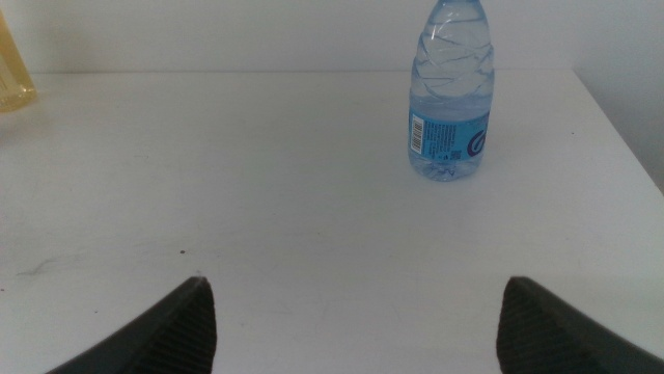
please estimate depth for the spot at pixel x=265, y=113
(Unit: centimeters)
~53.0 centimeters

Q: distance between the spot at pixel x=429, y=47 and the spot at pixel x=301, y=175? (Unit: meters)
~0.157 meters

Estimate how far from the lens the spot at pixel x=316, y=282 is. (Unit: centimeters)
~32.3 centimeters

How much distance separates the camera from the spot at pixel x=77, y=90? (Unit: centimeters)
~59.8 centimeters

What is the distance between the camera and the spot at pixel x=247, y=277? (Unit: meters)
~0.329 meters

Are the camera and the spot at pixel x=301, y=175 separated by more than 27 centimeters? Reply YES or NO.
YES

